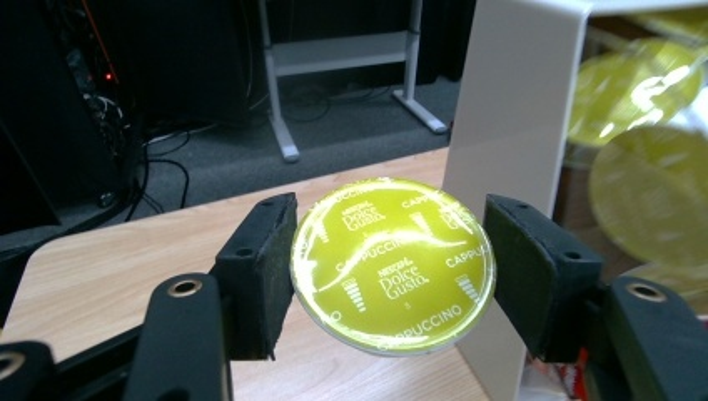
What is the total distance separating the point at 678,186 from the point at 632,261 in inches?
1.48

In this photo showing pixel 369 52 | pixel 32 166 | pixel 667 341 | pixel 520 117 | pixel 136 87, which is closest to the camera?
pixel 667 341

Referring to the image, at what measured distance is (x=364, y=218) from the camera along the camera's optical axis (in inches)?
3.78

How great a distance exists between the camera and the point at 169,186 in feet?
4.782

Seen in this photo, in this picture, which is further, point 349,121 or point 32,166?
point 349,121

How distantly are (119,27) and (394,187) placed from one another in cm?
179.6

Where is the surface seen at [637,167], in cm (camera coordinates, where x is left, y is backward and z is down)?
(-10.6, -13.5, -1.2)

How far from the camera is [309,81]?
6.849 feet

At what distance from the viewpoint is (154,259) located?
36.2 centimetres

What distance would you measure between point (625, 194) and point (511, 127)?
60mm

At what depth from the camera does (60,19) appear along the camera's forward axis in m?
1.283

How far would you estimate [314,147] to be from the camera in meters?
1.701

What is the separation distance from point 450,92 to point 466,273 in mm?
2289

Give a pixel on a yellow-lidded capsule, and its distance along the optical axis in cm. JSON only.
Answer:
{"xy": [393, 264], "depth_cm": 8.8}

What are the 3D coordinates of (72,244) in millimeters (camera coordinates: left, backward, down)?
(295, -376, 46)

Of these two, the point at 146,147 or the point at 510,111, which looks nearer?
the point at 510,111

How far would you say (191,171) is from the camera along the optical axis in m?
1.540

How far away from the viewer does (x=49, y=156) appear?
1198 millimetres
